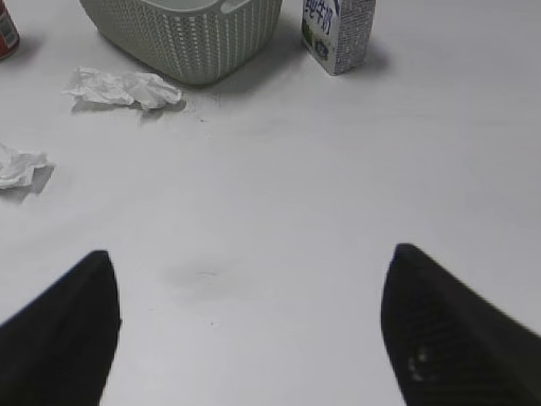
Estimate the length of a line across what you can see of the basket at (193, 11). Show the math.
Physical size ≈ 18.3 cm
Opposite edges: (88, 15), (277, 15)
Apparent size = 277 − 88 = 189 px
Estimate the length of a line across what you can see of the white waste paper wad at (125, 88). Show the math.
Physical size ≈ 10.2 cm
Opposite edges: (70, 80), (181, 97)
Apparent size = √((181 − 70)² + (97 − 80)²) = 112 px
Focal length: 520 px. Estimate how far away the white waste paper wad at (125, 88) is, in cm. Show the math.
Depth = focal length × physical size / apparent size = 520 × 10.2 / 112 = 47.4 cm
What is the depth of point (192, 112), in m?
0.470
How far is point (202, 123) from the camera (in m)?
0.460
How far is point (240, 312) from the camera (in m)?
0.348
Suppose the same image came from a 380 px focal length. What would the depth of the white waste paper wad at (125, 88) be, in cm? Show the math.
Depth = focal length × physical size / apparent size = 380 × 10.2 / 112 = 34.6 cm
